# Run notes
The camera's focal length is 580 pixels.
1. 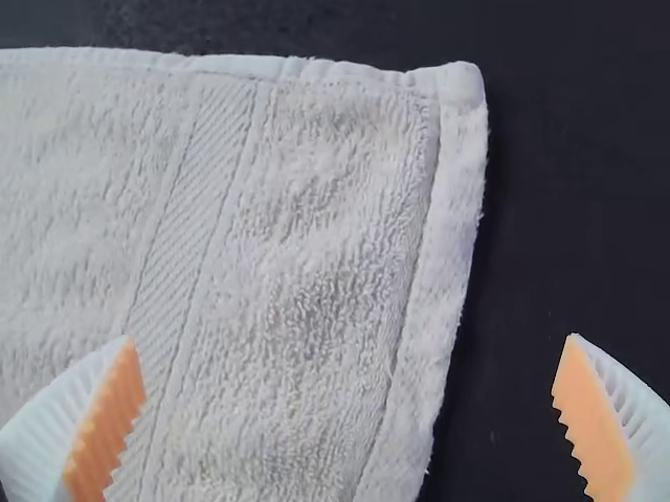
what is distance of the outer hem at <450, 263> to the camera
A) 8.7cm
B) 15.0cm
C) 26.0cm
B
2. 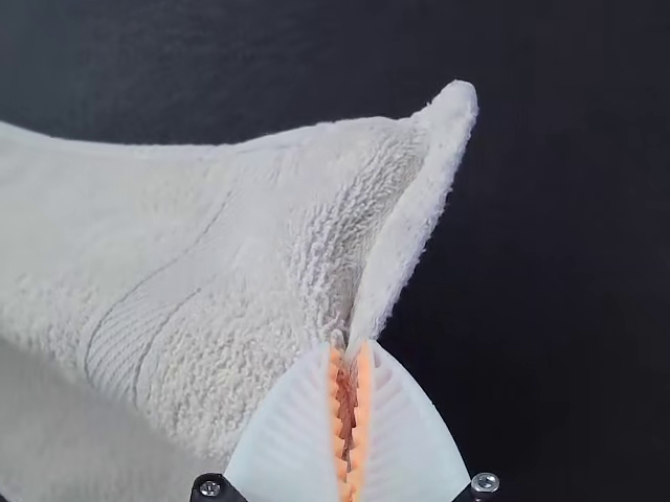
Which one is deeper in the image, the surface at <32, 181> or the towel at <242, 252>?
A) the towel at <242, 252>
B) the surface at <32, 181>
B
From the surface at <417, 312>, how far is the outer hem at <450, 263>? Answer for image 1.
1.6cm
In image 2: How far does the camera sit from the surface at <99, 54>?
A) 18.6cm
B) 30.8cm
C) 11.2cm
B
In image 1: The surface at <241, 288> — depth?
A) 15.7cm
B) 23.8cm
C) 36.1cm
A
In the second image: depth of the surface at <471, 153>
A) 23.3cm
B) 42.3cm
A
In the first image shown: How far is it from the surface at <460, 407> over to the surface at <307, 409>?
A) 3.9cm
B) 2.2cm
A
